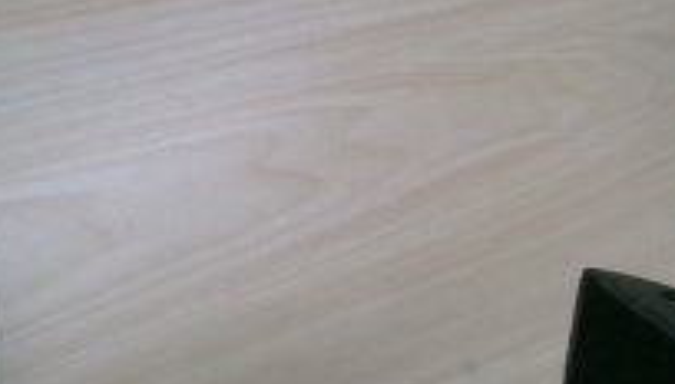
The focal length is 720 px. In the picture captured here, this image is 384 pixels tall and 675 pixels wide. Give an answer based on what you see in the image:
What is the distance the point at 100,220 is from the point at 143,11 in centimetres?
7.7

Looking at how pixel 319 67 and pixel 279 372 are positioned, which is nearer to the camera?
pixel 279 372

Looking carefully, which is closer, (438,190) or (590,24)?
(438,190)

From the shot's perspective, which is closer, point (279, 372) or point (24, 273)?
point (24, 273)

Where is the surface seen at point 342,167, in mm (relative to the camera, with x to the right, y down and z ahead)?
(1, -9, 277)

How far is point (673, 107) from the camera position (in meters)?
0.359

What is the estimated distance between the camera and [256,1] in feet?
0.901

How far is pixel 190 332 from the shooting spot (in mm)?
237

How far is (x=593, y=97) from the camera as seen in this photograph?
1.114 ft

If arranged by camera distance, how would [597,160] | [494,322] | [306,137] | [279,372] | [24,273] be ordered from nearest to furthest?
[24,273] → [279,372] → [306,137] → [494,322] → [597,160]

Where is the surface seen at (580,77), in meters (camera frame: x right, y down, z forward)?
(0.102, -0.048, 0.338)

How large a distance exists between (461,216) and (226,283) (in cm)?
10.1

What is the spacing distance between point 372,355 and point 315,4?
135mm

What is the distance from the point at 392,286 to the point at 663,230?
13.7 cm

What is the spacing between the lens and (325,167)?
10.78 inches

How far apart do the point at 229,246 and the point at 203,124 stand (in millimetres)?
45

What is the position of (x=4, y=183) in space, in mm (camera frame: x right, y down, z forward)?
(-108, -3, 220)

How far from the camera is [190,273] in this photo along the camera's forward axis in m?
0.242

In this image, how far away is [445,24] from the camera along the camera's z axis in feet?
1.022

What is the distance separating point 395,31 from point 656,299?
0.729ft

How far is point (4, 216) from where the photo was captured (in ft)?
0.714

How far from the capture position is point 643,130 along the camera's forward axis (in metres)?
0.348

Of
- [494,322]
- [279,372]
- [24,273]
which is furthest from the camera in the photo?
[494,322]
